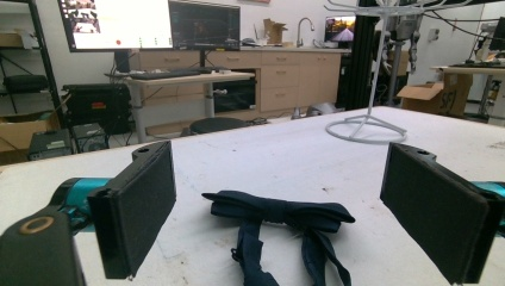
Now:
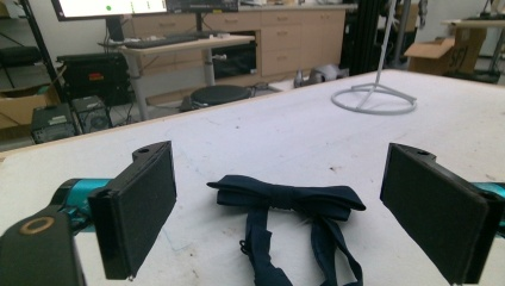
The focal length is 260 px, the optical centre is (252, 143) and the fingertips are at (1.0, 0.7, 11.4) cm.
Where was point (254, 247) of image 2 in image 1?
[245, 254]
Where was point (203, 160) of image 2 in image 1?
[199, 178]
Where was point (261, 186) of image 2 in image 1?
[255, 199]
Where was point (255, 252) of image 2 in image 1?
[246, 257]
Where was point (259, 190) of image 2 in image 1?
[252, 202]
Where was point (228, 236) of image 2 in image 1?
[219, 246]
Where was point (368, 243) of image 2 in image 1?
[358, 257]
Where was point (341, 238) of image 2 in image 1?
[331, 249]
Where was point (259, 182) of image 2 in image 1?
[252, 197]
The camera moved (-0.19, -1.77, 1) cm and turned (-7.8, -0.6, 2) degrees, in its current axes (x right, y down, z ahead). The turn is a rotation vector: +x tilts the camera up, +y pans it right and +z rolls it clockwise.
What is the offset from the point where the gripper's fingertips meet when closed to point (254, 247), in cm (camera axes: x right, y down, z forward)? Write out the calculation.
In image 1: (245, 254)
Lens distortion: small
With the camera's turn undone = (245, 254) rotated by (7.8, 0.6, -2) degrees = (251, 214)
Disparity in y = 214 - 247 = -33 px
Pixels from centre = 214 - 143 = 71 px
Depth = (focal length * move down - pixels from centre * move ahead) / disparity = (260 * (-1.77) - 71 * 1) / (-33) = (-460.2 - 71) / (-33) = -531.2 / (-33) = 16.1 cm
Right of the camera = (x - centre x) * depth / focal length = (254 - 252) * 16.1 / 260 = 0.1 cm
Down from the camera = (y - centre y) * depth / focal length = (247 - 143) * 16.1 / 260 = 6.4 cm
Offset = (right, down, depth) - fingertips = (0.1, 6.4, 16.1) - (1.0, 0.7, 11.4) = (-0.9, 5.7, 4.7) cm
Is that point where the fingertips would close? no
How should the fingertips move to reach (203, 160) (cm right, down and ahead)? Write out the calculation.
In image 1: (199, 178)
Lens distortion: small
With the camera's turn undone = (199, 178) rotated by (7.8, 0.6, -2) degrees = (203, 144)
Disparity in y = 144 - 160 = -16 px
Pixels from centre = 144 - 143 = 1 px
Depth = (focal length * move down - pixels from centre * move ahead) / disparity = (260 * (-1.77) - 1 * 1) / (-16) = (-460.2 - 1) / (-16) = -461.2 / (-16) = 28.8 cm
Right of the camera = (x - centre x) * depth / focal length = (203 - 252) * 28.8 / 260 = -5.4 cm
Down from the camera = (y - centre y) * depth / focal length = (160 - 143) * 28.8 / 260 = 1.9 cm
Offset = (right, down, depth) - fingertips = (-5.4, 1.9, 28.8) - (1.0, 0.7, 11.4) = (-6.4, 1.2, 17.4) cm
Is that point where the fingertips would close? no
